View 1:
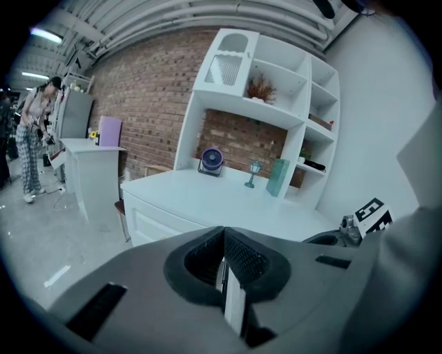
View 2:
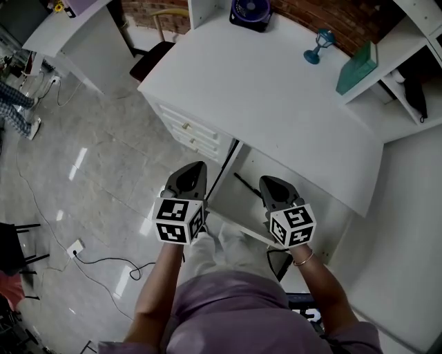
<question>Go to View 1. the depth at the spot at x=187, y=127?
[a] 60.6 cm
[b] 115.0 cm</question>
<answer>a</answer>
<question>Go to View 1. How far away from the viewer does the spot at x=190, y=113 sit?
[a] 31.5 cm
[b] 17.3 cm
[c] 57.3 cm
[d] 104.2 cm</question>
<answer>c</answer>
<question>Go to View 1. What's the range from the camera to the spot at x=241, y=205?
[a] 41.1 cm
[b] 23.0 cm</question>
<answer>a</answer>
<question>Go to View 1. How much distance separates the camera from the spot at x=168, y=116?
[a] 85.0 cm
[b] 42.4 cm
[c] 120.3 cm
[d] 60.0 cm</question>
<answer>a</answer>
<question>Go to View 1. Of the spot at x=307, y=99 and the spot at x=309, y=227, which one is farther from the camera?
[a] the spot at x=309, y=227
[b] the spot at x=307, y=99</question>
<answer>b</answer>
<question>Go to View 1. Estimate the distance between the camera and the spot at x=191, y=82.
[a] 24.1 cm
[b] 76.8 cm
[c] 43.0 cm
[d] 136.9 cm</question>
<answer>b</answer>
